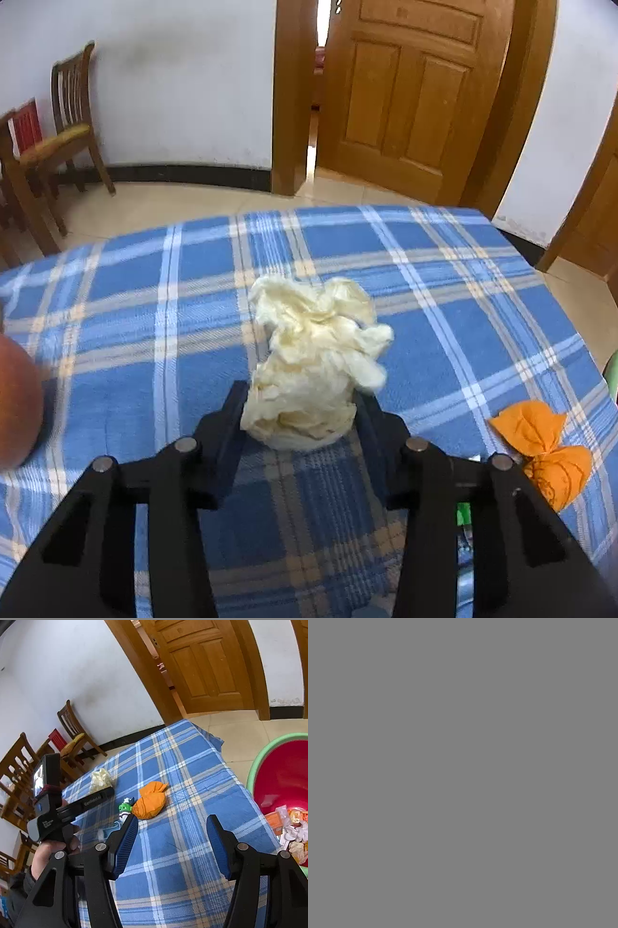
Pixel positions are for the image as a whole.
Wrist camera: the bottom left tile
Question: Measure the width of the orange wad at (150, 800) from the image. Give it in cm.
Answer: About 3.9 cm.

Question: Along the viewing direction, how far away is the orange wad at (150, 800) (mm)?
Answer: About 203 mm.

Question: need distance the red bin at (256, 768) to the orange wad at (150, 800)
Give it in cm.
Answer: About 17.3 cm.

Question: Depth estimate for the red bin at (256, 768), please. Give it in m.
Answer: About 0.215 m.

